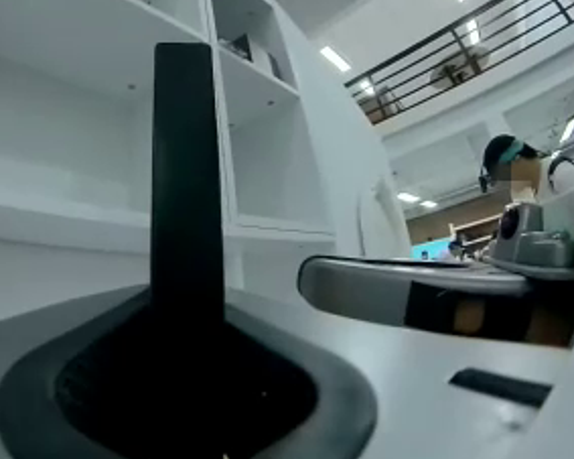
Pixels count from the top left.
* **the surface at (65,47) to the dark bar at (183,210) straight line:** 19.8 inches
